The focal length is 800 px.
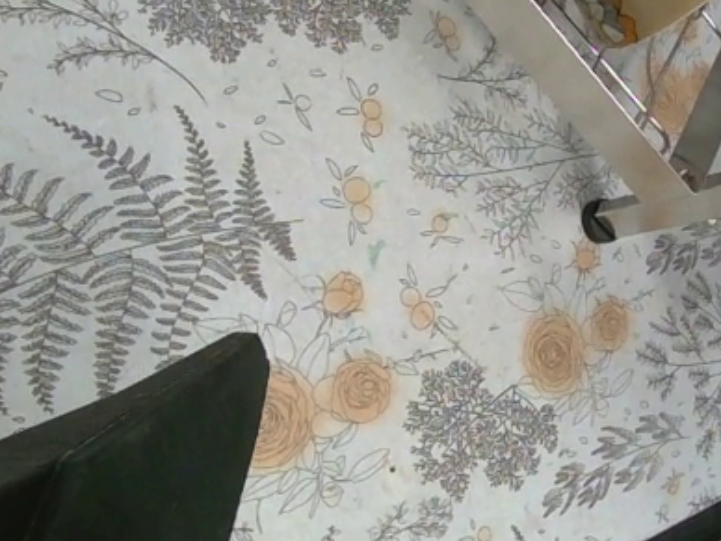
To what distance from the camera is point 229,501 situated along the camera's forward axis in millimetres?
137

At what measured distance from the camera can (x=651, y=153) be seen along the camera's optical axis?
323 mm

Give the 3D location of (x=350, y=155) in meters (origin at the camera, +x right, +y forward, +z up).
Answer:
(-0.003, 0.341, 0.048)

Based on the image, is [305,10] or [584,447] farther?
[584,447]

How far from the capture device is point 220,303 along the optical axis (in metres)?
0.310

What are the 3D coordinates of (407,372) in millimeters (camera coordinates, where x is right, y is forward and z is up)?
(21, 345, -43)

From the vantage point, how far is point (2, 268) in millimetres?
279

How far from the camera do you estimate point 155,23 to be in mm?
307

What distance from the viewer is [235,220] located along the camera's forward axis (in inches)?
12.42

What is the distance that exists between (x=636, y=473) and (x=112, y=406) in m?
0.350

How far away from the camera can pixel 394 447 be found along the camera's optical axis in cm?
33.8

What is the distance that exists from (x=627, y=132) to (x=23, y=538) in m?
0.289

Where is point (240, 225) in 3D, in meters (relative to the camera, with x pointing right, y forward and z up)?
(-0.044, 0.316, 0.017)

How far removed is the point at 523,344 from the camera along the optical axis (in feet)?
1.229

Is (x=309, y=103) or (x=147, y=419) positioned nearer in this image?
(x=147, y=419)

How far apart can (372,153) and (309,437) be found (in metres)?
0.120

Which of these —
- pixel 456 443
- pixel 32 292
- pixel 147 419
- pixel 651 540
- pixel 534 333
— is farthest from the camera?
pixel 651 540

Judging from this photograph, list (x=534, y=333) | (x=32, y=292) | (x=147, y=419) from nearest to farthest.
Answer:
(x=147, y=419), (x=32, y=292), (x=534, y=333)

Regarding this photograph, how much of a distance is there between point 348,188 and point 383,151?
0.080 ft

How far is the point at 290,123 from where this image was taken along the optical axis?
0.330 meters

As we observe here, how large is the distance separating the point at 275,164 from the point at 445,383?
0.388 feet

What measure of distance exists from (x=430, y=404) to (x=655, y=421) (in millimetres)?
144

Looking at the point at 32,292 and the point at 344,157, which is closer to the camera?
the point at 32,292
